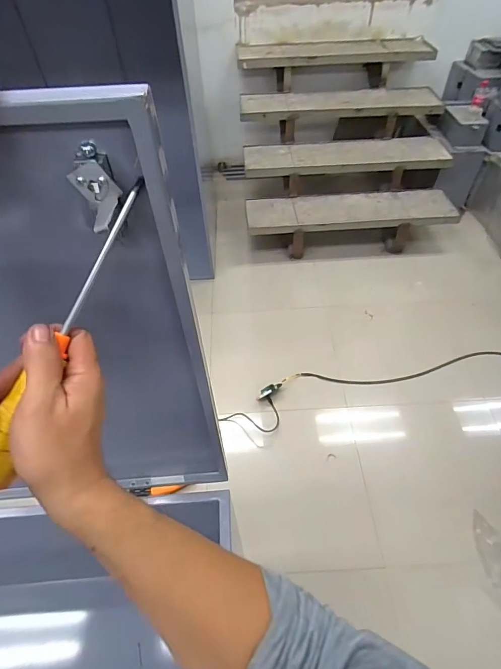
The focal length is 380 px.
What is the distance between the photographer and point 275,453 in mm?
1670

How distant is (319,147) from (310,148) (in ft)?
0.215

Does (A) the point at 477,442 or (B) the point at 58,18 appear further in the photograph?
(B) the point at 58,18

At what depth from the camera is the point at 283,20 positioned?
2.165 meters

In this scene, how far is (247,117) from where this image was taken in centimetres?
205.3

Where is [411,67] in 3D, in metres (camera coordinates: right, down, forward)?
(0.934, -1.548, 2.202)

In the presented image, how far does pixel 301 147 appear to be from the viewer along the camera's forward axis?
2.187 m

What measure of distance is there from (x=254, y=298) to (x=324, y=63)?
137.5 centimetres

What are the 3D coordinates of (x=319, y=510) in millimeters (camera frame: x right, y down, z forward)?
(278, 712, 1533)

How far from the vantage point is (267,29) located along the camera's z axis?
2190 millimetres

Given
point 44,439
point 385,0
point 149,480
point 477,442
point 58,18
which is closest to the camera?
point 44,439

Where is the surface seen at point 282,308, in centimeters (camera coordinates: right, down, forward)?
(20.0, -16.2, 237.0)

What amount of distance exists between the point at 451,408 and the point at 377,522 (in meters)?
0.610

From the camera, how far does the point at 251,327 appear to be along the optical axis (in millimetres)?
2483

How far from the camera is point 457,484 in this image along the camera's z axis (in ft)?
4.474

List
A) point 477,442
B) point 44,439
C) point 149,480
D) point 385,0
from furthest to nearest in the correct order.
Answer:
point 385,0 > point 477,442 > point 149,480 > point 44,439

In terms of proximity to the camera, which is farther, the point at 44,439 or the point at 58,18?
the point at 58,18

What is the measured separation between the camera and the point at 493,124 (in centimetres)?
201.0

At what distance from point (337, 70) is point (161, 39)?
0.971 metres

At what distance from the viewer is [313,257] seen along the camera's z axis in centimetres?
218.8

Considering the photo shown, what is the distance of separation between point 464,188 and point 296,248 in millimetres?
1066

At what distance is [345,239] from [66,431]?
6.907 ft

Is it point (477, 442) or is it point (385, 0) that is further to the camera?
point (385, 0)
